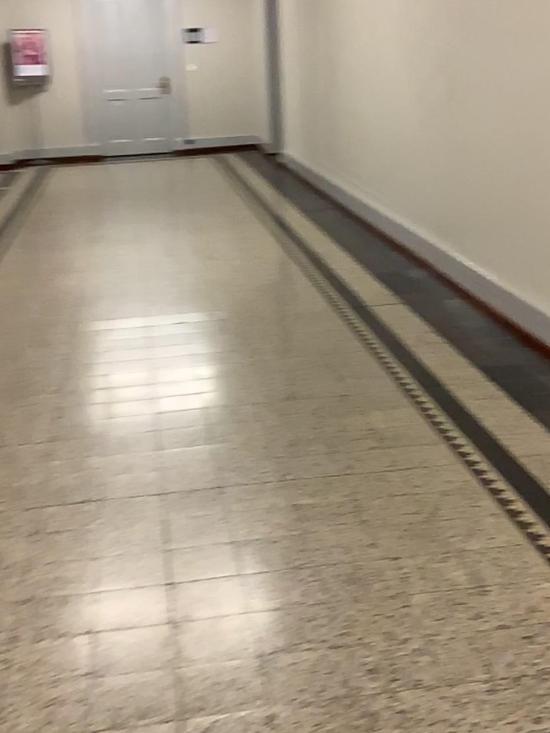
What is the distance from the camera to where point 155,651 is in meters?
2.63

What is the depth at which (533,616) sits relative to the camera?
2.71 m

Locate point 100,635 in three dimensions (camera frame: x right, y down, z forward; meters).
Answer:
(-0.43, 0.67, 2.71)

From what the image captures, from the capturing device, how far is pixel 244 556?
3.07 meters

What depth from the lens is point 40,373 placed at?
4779mm

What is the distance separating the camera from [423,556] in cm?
303

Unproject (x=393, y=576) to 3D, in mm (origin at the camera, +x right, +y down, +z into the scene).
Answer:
(320, 563, 2929)

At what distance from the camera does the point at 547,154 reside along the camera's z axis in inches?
171

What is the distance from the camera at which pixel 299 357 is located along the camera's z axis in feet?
15.8

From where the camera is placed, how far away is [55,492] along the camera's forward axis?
3.55 metres

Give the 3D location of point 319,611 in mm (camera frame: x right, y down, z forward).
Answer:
(112, 619, 2772)

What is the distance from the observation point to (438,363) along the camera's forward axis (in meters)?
4.64
